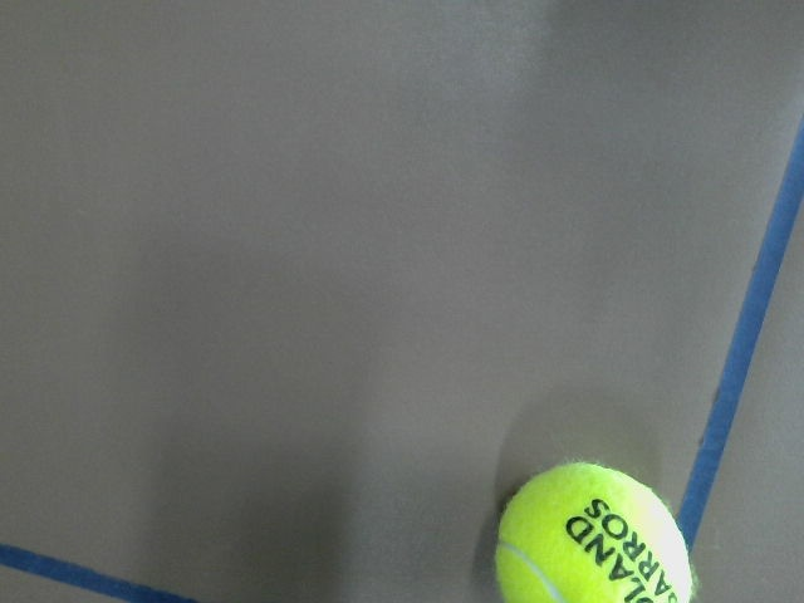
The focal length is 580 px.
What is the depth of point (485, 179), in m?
0.246
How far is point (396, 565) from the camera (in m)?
0.254
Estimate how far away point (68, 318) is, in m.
0.252
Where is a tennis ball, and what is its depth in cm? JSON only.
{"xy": [587, 534], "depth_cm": 19.6}
